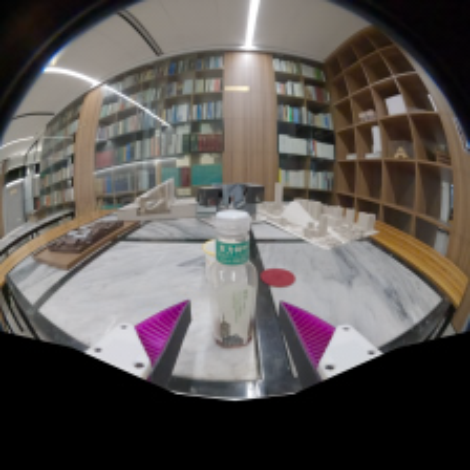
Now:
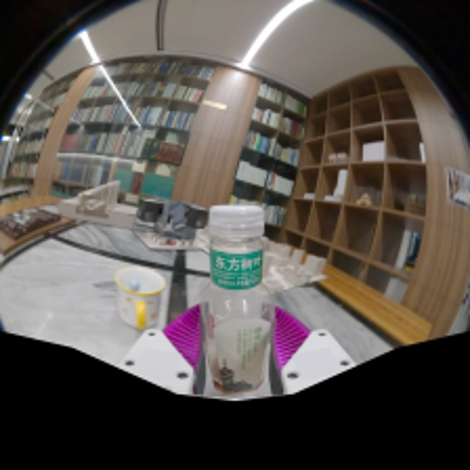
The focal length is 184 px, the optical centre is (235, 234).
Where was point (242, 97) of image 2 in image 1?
[260, 75]
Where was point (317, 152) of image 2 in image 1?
[348, 112]
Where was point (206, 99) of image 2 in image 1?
[227, 85]
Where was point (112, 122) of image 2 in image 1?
[142, 129]
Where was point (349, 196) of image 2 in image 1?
[386, 151]
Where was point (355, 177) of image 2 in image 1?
[387, 132]
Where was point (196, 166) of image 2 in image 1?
[238, 149]
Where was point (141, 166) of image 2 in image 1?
[185, 161]
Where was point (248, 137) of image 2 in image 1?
[280, 111]
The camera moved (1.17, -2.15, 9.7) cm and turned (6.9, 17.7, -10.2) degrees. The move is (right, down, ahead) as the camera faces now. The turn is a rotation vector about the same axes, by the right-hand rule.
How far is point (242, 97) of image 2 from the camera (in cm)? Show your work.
In image 1: (260, 75)
Lens distortion: too large to triangulate
Depth ~ 219.5 cm
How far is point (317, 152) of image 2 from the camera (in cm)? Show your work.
In image 1: (348, 112)
Lens distortion: too large to triangulate
Depth ~ 262.4 cm
